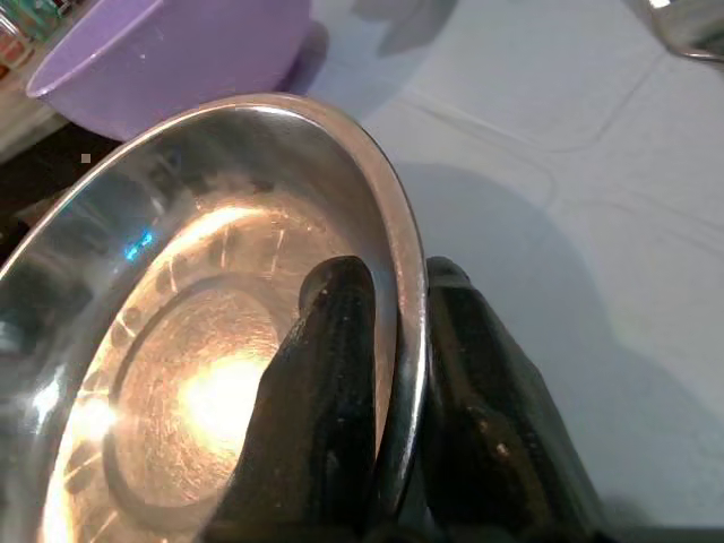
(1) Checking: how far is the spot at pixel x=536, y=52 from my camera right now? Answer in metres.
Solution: 0.158 metres
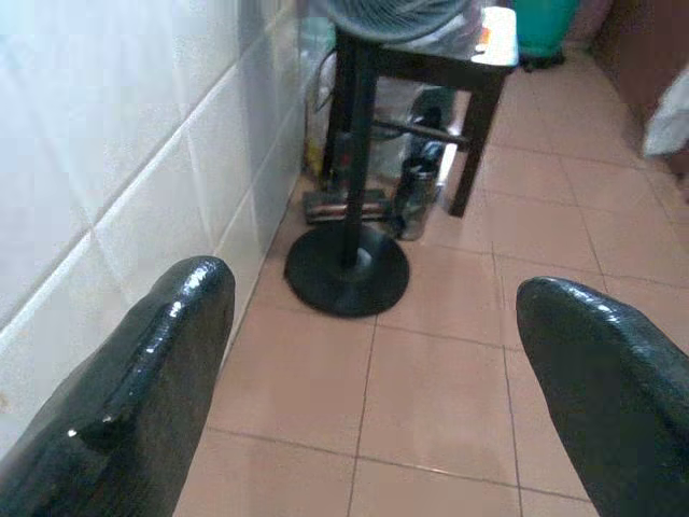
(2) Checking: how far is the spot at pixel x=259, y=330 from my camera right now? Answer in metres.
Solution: 0.896 metres
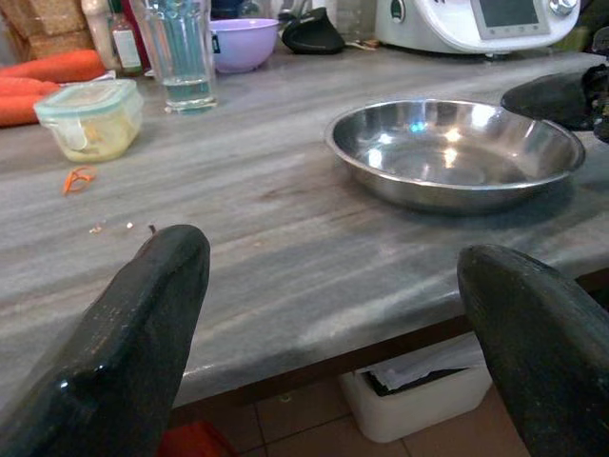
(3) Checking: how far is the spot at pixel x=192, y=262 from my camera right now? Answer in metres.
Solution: 0.087 metres
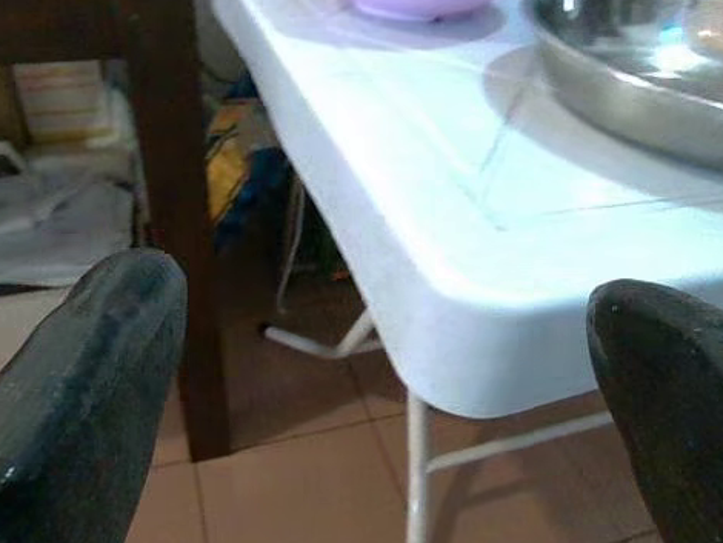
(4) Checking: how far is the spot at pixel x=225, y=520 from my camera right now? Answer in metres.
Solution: 0.874 metres
